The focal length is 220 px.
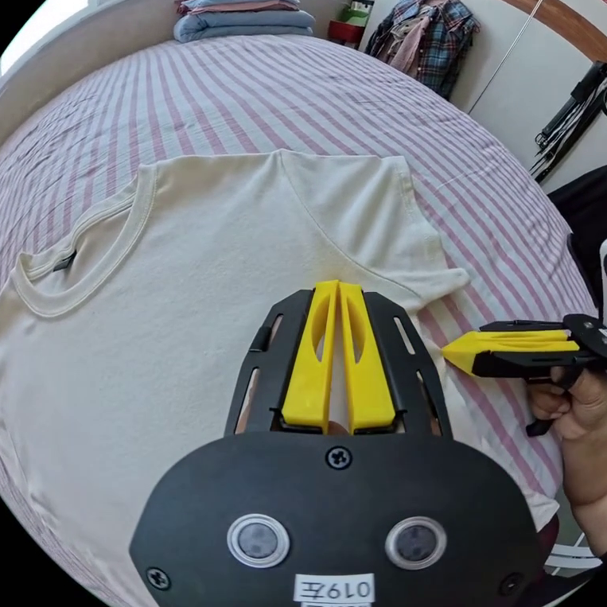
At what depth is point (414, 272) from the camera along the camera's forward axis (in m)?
0.191

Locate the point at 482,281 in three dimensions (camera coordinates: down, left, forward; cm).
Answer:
(-2.2, -20.5, 20.5)

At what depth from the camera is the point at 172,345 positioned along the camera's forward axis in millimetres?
154

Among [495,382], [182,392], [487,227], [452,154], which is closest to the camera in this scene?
[182,392]

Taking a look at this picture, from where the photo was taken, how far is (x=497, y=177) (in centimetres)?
29.7

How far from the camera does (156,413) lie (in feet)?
0.447

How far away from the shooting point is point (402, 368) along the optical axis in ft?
0.243

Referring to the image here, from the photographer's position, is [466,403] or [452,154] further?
[452,154]

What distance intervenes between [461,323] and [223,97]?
0.500m

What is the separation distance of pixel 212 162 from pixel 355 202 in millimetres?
158

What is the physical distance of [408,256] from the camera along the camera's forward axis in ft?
0.645

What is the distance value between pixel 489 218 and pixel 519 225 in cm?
9.0

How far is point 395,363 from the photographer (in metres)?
0.076

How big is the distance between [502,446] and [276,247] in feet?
0.986

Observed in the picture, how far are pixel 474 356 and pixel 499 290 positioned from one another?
0.135 m

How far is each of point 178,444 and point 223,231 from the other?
17.4 cm

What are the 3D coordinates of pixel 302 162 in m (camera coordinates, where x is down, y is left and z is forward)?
(-0.157, 0.004, 0.222)

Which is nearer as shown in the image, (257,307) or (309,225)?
(257,307)

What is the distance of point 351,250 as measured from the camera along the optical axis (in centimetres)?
19.3

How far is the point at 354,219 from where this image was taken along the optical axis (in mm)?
205

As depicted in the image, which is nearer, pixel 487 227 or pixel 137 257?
pixel 137 257

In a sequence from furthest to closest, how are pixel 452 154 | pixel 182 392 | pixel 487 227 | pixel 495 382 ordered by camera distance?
pixel 452 154 > pixel 487 227 > pixel 495 382 > pixel 182 392

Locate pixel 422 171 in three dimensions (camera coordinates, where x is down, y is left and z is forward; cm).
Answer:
(-18.9, -16.7, 25.8)
